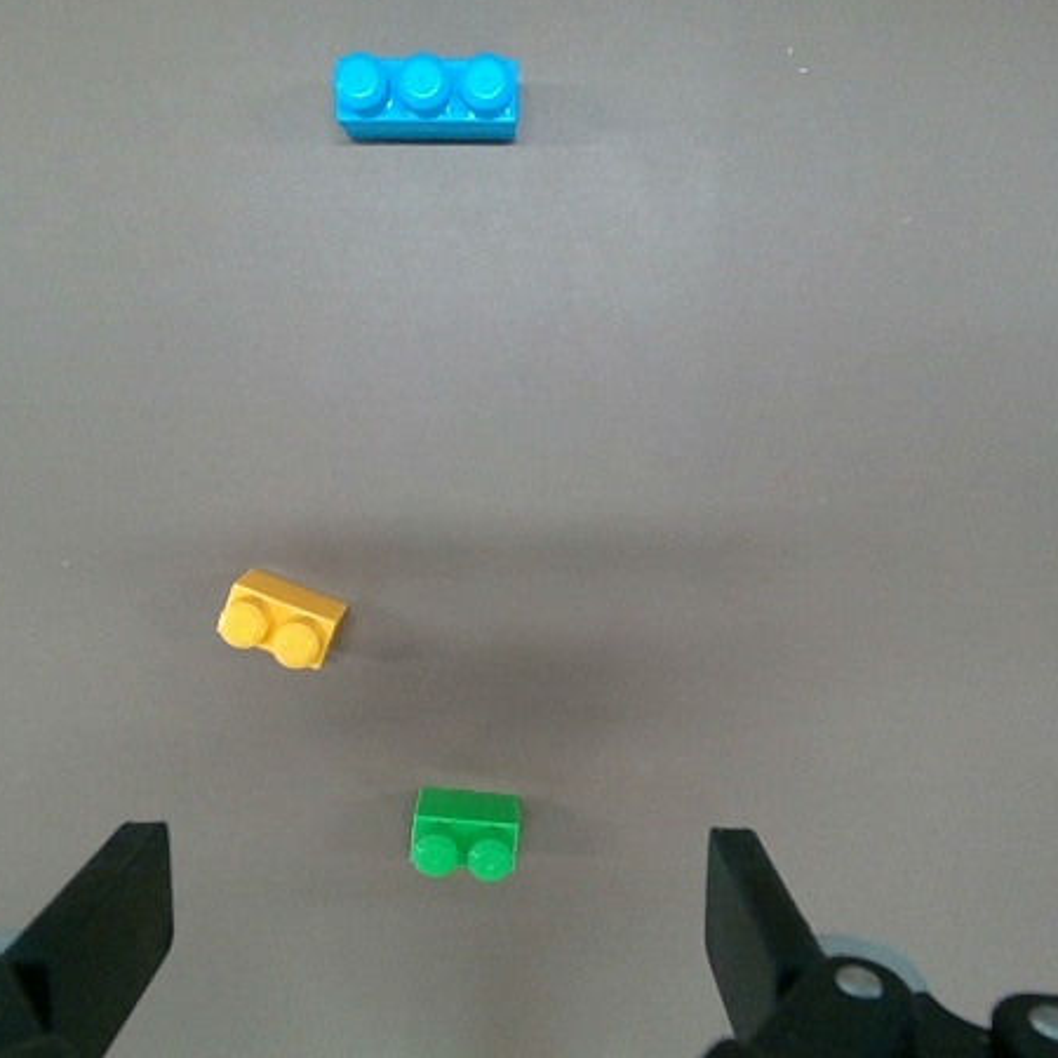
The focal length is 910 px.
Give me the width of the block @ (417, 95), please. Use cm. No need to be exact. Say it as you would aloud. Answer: four centimetres
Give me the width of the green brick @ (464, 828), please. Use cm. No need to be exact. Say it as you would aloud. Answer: six centimetres
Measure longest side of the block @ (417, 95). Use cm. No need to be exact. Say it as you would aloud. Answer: nine centimetres
